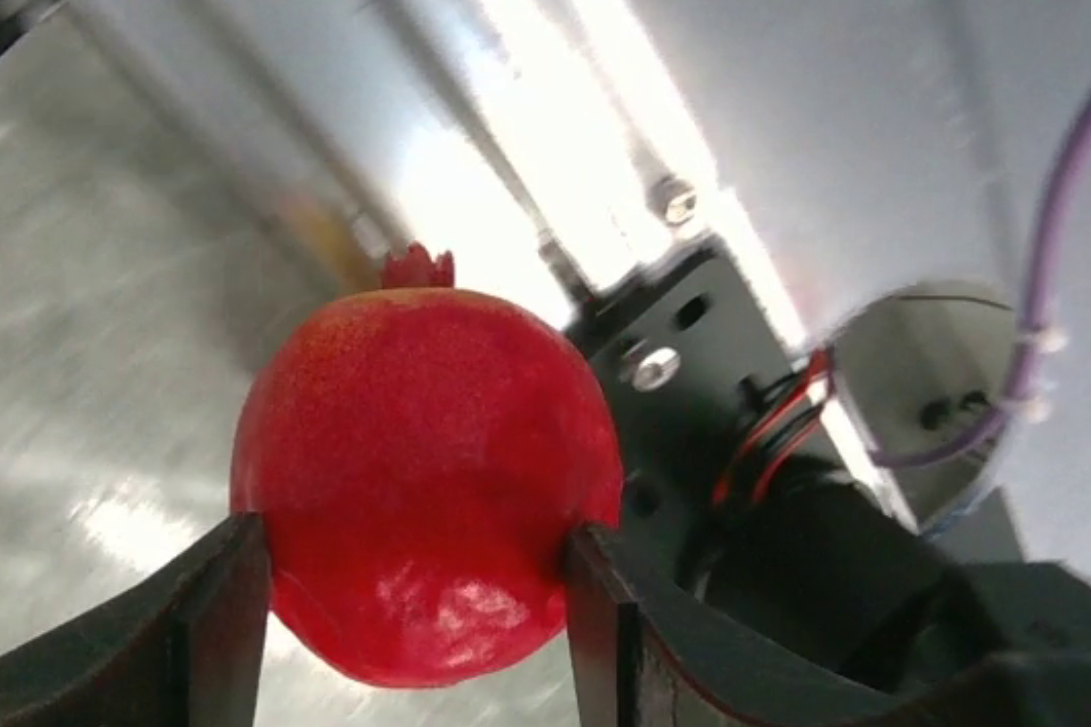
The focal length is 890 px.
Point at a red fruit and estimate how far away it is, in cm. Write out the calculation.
Pixel: (424, 434)
Edges: (307, 645), (539, 321)
Size in the image = √((539 − 307)² + (645 − 321)²) = 398 px
Actual size ≈ 6.6 cm
Depth = focal length × actual size ÷ size in the image = 890 × 6.6 ÷ 398 = 14.8 cm
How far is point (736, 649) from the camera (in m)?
0.086
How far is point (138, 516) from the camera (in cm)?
21.0
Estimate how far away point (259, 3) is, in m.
0.171
